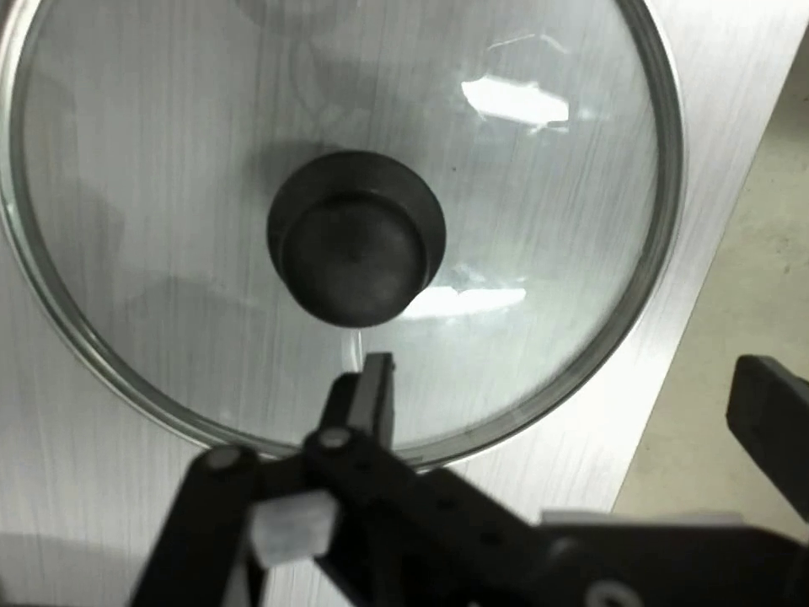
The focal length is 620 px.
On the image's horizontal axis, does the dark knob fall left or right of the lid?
right
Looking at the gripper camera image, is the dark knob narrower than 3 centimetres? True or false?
False.
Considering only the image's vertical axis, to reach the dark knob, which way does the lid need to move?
down
